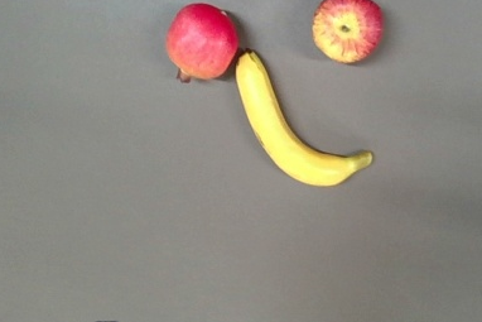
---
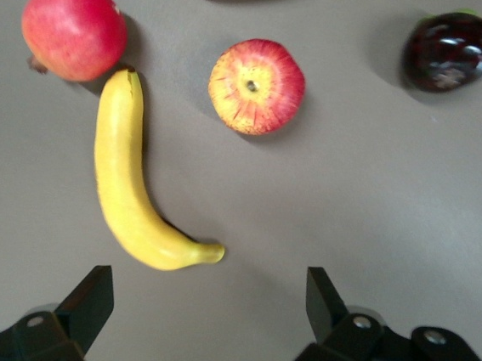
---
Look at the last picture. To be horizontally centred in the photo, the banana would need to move right.
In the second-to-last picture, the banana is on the right.
